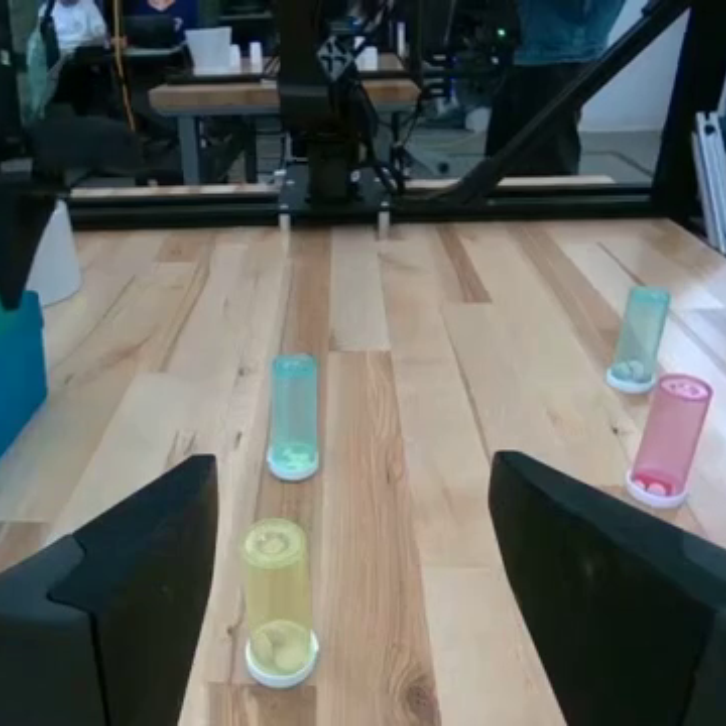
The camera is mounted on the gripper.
If a tool sweeps the pink bottle at (684, 394) rightward in the camera image, does the pink bottle at (684, 394) get closer to the pale yellow bottle at (277, 555)? Answer in JSON.

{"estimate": "no"}

In the picture, if the pale yellow bottle at (277, 555) slid a little to the right, would the sideways gap between the pale yellow bottle at (277, 555) and the pink bottle at (684, 394) widen? Answer in JSON.

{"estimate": "no"}

